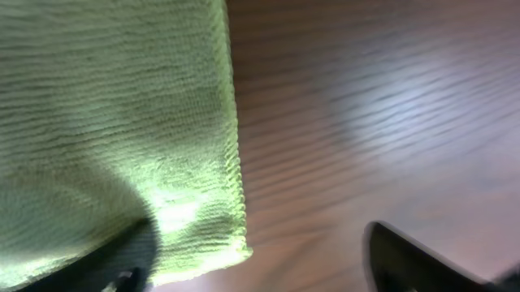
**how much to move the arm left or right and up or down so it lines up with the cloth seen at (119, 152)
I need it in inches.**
1.7 left / 1.4 up

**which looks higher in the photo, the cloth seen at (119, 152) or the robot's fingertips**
the cloth seen at (119, 152)

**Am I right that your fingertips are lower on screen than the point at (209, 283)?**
no

